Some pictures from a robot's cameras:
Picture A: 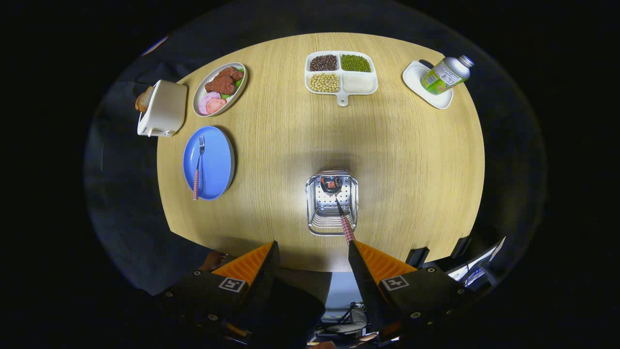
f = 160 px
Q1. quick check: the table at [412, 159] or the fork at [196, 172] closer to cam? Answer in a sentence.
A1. Comparing the table at [412, 159] with the fork at [196, 172], the nearer to the camera is the table.

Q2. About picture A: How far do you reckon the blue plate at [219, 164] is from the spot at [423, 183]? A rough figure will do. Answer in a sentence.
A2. The straight-line distance between the blue plate at [219, 164] and the spot at [423, 183] is 48 centimetres.

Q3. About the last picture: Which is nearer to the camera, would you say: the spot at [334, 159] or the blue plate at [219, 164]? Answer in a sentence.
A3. For the spot at [334, 159] versus the blue plate at [219, 164], closer to the camera is the spot at [334, 159].

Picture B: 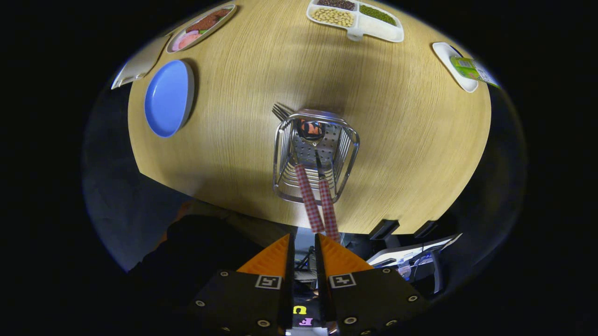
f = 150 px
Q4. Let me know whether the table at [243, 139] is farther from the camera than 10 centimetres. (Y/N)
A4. Y

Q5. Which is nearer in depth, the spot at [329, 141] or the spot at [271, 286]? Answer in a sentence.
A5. Of the spot at [329, 141] and the spot at [271, 286], nearest the camera position is the spot at [271, 286].

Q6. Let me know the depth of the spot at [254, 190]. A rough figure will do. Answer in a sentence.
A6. The image puts the spot at [254, 190] at a depth of 32 centimetres.

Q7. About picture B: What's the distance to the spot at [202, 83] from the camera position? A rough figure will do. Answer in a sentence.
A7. The spot at [202, 83] has a depth from the camera of 19 centimetres.

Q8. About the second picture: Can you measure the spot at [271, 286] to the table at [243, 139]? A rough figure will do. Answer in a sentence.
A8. The table at [243, 139] lies at a distance from the spot at [271, 286] of about 25 centimetres.

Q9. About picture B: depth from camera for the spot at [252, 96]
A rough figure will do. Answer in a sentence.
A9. The spot at [252, 96] appears at a camera distance of 20 centimetres.

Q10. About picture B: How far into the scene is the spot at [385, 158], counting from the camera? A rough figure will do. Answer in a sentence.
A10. Relative to the camera, the spot at [385, 158] sits at a depth of 23 centimetres.

